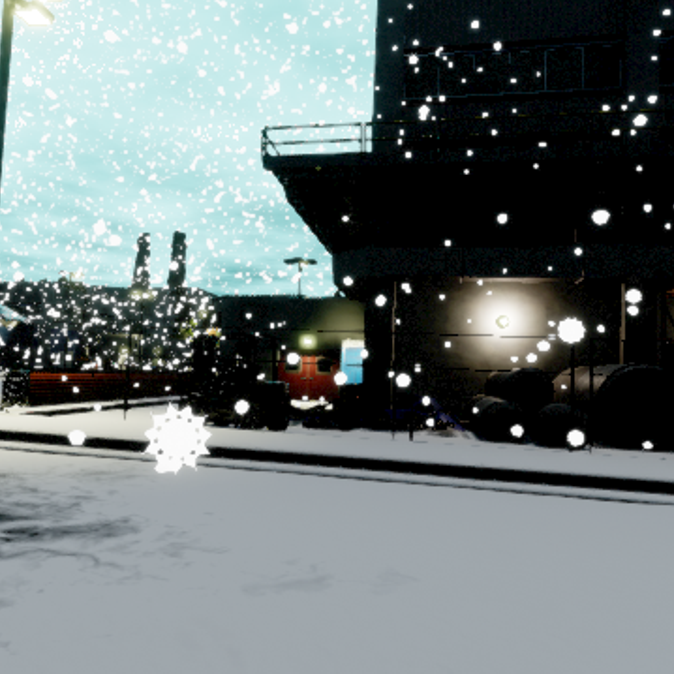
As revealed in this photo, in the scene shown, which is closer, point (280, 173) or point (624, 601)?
point (624, 601)

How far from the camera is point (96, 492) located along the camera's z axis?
677 cm

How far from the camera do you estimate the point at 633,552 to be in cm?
573

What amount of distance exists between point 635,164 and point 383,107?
320 inches

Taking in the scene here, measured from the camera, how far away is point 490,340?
2015 centimetres

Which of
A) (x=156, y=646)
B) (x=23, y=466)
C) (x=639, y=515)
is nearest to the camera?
(x=156, y=646)

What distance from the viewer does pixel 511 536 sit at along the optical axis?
6.01 meters

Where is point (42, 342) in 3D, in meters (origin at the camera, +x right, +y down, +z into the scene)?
(-33.52, 0.73, 65.62)

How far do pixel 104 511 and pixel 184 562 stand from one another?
1.85m

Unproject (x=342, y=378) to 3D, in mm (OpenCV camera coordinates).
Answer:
(40, 508, 7286)

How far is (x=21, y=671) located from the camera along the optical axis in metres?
2.79

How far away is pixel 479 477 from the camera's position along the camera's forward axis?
888 centimetres

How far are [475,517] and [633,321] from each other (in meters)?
14.9

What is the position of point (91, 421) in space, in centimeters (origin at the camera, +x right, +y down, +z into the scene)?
(-522, 180, 1232)

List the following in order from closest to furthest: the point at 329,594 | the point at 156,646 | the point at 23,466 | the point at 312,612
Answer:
the point at 156,646 → the point at 312,612 → the point at 329,594 → the point at 23,466

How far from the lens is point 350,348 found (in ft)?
88.0

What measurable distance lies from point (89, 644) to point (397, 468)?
6.34m

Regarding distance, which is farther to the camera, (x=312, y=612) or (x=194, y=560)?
(x=194, y=560)

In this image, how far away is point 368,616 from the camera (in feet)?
12.3

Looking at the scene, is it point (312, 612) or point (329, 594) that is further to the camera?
point (329, 594)

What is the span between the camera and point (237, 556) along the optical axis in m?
4.75

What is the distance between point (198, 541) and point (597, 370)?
12.9m

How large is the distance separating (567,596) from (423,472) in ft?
15.1
